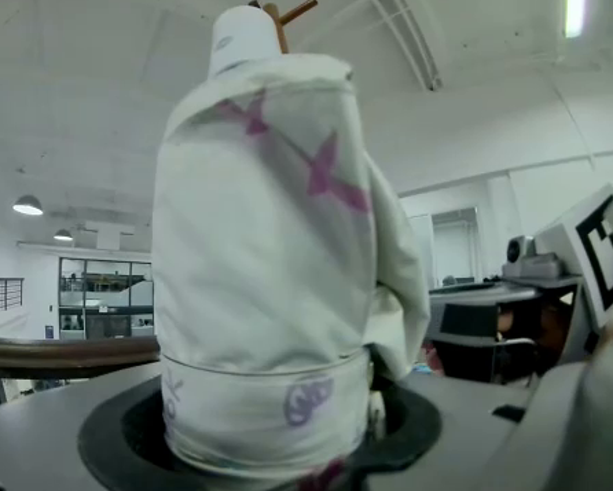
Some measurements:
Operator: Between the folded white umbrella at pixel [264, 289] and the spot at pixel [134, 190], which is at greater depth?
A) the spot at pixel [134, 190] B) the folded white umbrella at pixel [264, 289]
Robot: A
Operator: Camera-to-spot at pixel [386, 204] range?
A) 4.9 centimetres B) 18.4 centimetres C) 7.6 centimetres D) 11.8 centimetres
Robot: C
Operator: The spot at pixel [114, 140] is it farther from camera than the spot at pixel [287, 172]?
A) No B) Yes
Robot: B
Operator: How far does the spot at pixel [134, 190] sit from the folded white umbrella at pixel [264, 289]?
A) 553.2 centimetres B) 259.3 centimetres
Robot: A
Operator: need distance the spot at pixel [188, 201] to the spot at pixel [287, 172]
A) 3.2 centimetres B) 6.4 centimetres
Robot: A
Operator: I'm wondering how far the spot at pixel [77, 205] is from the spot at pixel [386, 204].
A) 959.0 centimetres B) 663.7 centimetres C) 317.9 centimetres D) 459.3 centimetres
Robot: B
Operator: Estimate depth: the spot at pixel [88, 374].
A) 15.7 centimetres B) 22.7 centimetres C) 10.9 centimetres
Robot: B
